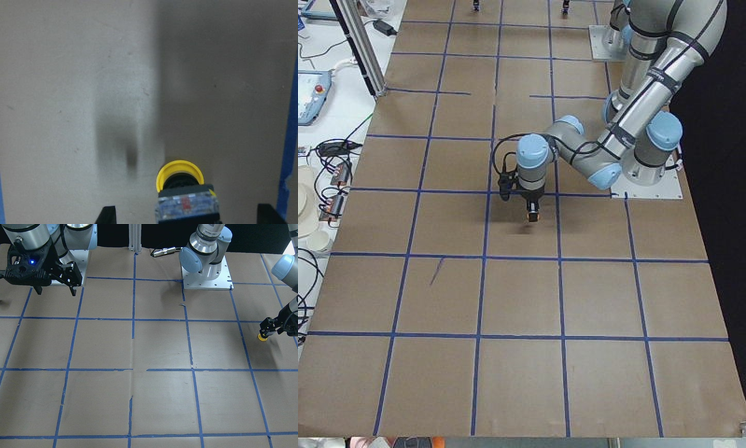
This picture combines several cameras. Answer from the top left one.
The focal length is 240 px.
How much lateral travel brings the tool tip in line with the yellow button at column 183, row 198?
0.1 inches to the left
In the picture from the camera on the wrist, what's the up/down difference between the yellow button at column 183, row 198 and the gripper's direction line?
0.7 inches up
